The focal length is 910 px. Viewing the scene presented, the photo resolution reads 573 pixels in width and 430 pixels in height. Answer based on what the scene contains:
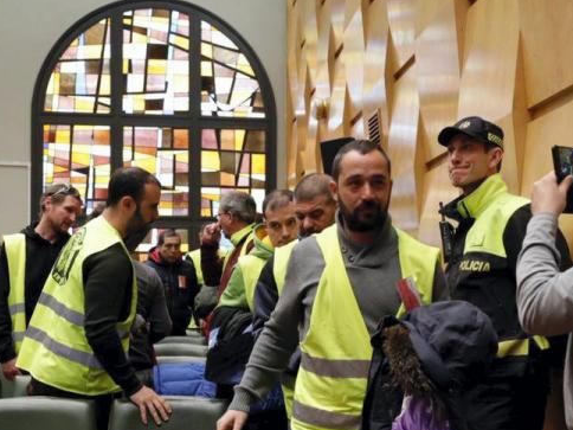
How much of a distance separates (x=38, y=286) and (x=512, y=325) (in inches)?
87.7

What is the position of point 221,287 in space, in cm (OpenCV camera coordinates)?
(-29, 33, 409)

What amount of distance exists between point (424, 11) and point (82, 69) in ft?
18.6

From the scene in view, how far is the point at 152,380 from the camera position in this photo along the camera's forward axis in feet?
11.7

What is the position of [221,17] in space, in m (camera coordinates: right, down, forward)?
(-0.63, -1.92, 9.12)

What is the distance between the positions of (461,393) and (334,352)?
0.99 ft

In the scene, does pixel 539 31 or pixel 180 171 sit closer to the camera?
pixel 539 31

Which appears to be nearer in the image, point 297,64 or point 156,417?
point 156,417

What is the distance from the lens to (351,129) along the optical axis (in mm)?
5529

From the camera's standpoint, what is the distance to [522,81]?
9.19 ft

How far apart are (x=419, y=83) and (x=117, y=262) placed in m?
1.66

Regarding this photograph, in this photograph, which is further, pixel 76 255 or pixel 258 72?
pixel 258 72

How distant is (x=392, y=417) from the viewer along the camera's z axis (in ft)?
6.17

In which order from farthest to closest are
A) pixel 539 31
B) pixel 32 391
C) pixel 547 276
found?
pixel 32 391, pixel 539 31, pixel 547 276

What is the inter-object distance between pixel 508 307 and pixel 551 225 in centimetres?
48

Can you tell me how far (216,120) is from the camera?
29.8 ft

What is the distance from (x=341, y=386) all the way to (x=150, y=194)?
1230mm

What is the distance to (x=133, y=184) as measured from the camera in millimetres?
3011

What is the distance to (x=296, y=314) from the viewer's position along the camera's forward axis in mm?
2165

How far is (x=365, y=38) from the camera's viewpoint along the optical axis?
5.23 metres

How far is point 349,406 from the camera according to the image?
2031mm

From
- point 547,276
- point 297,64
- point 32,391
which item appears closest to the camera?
point 547,276

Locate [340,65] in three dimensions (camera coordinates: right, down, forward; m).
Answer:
(0.35, -0.95, 5.96)
